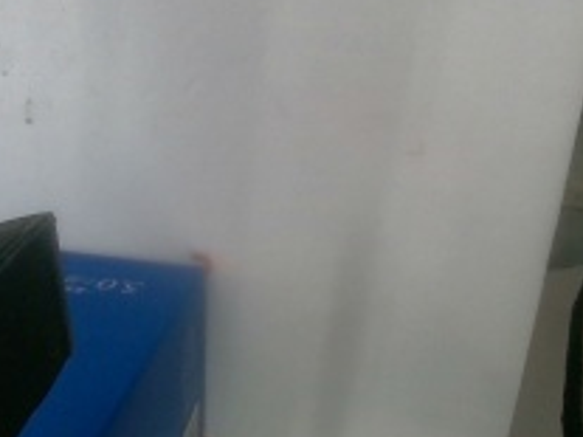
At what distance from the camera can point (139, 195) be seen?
260 mm

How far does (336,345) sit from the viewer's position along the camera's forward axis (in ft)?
0.889

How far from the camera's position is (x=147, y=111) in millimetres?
248

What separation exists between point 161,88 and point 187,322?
9.3cm

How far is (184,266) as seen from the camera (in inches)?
10.42

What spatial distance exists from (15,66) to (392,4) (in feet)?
0.497

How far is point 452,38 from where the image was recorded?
226 millimetres

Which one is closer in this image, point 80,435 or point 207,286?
point 80,435

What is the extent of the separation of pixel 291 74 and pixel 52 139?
0.104 m

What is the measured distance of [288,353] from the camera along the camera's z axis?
0.275m

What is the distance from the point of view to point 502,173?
239 mm

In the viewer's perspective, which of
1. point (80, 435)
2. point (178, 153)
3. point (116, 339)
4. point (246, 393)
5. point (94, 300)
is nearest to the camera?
point (80, 435)

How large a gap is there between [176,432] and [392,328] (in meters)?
0.099

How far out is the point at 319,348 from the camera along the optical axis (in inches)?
10.74

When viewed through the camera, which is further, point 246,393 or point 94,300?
point 246,393

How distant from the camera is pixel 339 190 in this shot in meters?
0.249

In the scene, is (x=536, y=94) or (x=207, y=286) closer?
(x=536, y=94)

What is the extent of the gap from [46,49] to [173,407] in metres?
0.148

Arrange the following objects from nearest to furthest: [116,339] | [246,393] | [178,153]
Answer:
[116,339]
[178,153]
[246,393]

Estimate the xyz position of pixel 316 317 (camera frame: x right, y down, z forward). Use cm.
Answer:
(1.1, 4.3, 26.8)

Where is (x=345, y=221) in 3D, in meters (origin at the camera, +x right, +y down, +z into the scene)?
(0.022, 0.001, 0.253)

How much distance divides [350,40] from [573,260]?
0.834 ft

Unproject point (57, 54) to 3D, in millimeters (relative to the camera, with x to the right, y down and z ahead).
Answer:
(-93, -65, 245)
